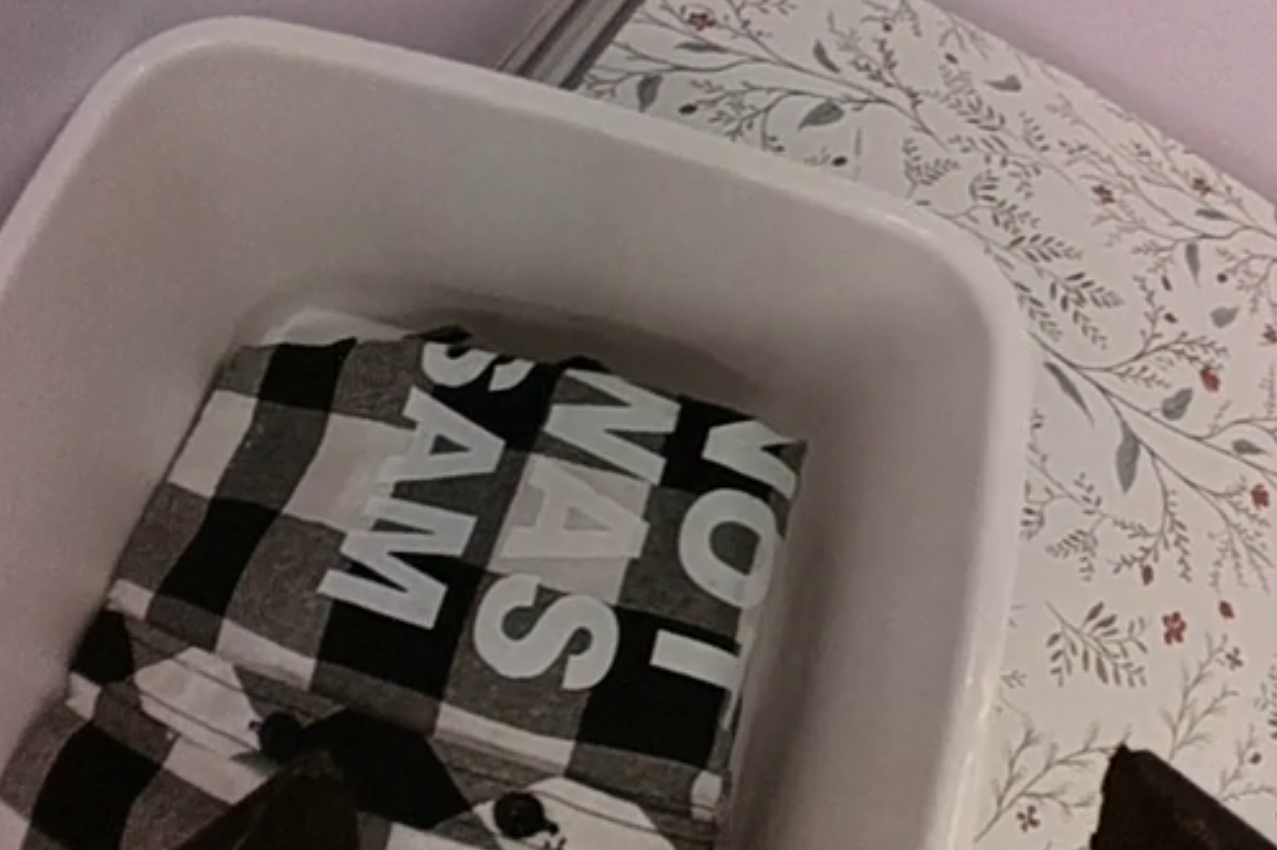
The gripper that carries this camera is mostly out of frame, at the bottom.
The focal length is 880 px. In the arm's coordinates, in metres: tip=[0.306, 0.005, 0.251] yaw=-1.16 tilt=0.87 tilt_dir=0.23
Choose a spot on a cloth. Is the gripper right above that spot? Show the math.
Cloth: pixel (471, 545)
Where the gripper would land: (622, 764)
Offset right in the picture: about -0.042 m
Offset up in the picture: about 0.056 m
Picture right, in the arm's axes = (cos(yaw), sin(yaw)) = (cos(-1.16), sin(-1.16)) = (0.399, -0.917)
Picture up, in the arm's axes = (-sin(yaw), cos(yaw)) = (0.917, 0.399)
Move = offset right * picture right + offset up * picture up = -0.042 * (0.399, -0.917) + 0.056 * (0.917, 0.399) = (0.035, 0.061) m
Goal = tip + move = (0.306, 0.005) + (0.035, 0.061) = (0.341, 0.066) m
Length of the move = sqrt(0.035^2 + 0.061^2) = 0.070 m
Lined up (within 0.02 m)? 0.070 >= 0.02, so no
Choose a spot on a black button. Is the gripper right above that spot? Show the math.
Black button: pixel (517, 810)
Where the gripper would land: (622, 764)
Offset right in the picture: about -0.026 m
Offset up in the picture: about -0.013 m
Picture right, in the arm's axes = (cos(yaw), sin(yaw)) = (cos(-1.16), sin(-1.16)) = (0.399, -0.917)
Picture up, in the arm's axes = (-sin(yaw), cos(yaw)) = (0.917, 0.399)
Move = offset right * picture right + offset up * picture up = -0.026 * (0.399, -0.917) + (-0.013) * (0.917, 0.399) = (-0.022, 0.019) m
Goal = tip + move = (0.306, 0.005) + (-0.022, 0.019) = (0.284, 0.024) m
Length of the move = sqrt((-0.022)^2 + 0.019^2) = 0.029 m
Lined up (within 0.02 m)? 0.029 >= 0.02, so no
